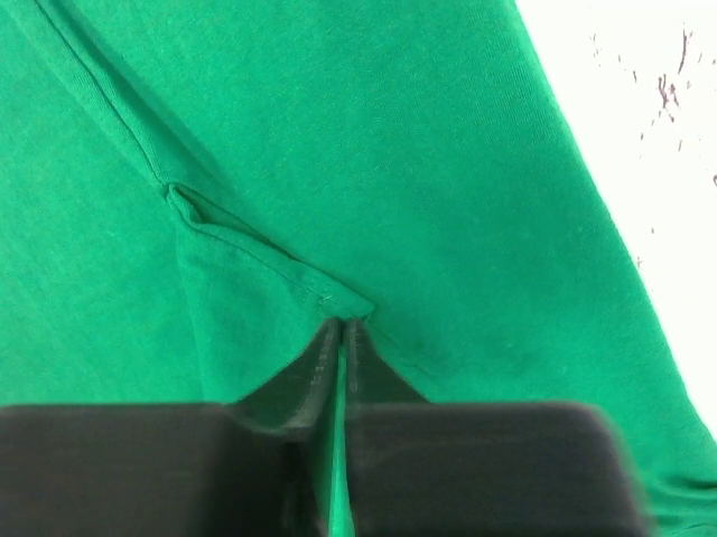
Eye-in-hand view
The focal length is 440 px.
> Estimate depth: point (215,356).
16.6 centimeters
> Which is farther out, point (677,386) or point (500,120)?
point (677,386)
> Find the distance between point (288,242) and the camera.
15.1 centimeters
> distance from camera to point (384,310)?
15.8 centimeters
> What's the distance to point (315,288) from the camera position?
15.5 centimeters
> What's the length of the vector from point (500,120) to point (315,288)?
8.1 centimeters
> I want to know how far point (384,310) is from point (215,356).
6.6 centimeters
